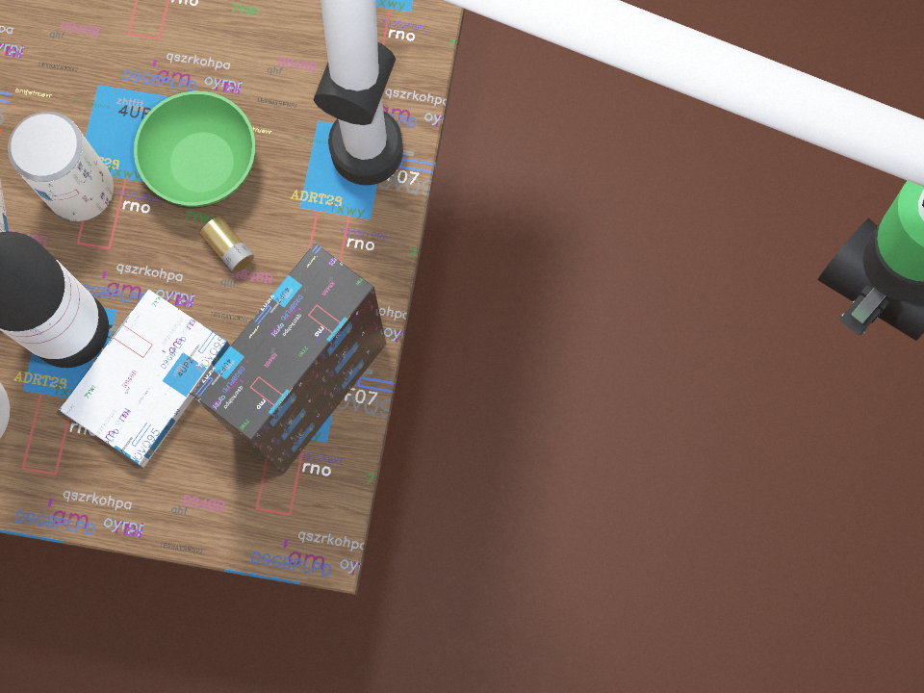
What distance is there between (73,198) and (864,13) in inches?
53.53

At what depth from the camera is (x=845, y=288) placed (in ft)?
3.883

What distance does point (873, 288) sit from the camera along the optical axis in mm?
1128

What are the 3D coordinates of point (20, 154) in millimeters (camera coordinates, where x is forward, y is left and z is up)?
(1194, 389, 169)

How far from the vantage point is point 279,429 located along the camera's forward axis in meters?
1.116

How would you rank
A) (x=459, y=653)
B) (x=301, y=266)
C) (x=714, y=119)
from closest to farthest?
(x=301, y=266)
(x=459, y=653)
(x=714, y=119)

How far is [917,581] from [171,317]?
3.868 ft

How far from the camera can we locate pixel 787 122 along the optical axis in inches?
35.85

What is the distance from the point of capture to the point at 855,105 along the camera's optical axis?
905 mm

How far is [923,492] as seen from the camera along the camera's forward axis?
1943 mm

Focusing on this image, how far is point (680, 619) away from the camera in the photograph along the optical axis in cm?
190.1

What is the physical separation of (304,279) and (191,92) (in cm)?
31.3

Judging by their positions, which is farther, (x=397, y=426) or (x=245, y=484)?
(x=397, y=426)

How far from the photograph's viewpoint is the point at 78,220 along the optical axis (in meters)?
1.302

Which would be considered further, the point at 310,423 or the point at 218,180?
the point at 218,180

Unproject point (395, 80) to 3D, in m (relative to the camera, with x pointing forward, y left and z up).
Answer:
(1.342, 0.066, 0.264)

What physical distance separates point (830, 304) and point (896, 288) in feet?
3.048
